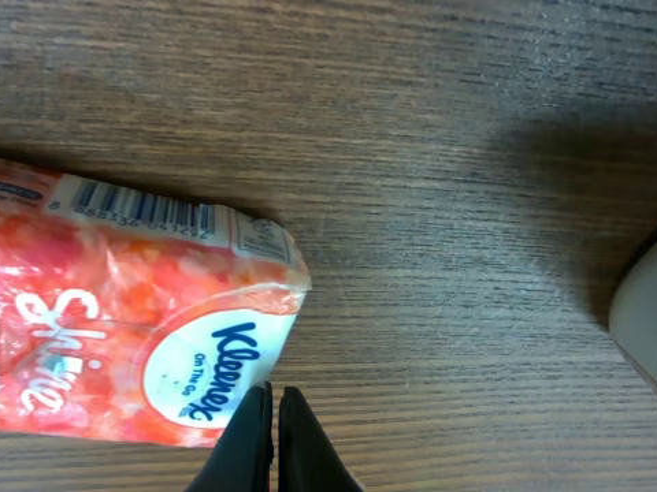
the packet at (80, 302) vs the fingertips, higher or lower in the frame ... Higher
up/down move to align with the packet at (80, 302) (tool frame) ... Up: 1.2 inches
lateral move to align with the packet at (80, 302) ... Left: 1.3 inches
